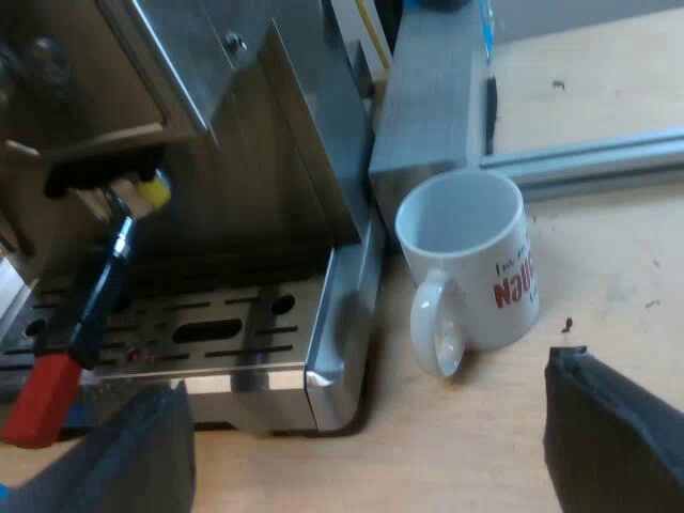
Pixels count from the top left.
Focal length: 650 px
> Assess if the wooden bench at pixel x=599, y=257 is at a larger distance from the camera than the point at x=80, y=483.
yes
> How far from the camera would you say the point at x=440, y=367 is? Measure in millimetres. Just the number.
406
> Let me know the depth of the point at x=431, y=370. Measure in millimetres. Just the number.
408
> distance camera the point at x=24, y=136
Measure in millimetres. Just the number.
320
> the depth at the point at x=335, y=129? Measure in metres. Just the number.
0.468
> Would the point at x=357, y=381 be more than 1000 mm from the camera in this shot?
no
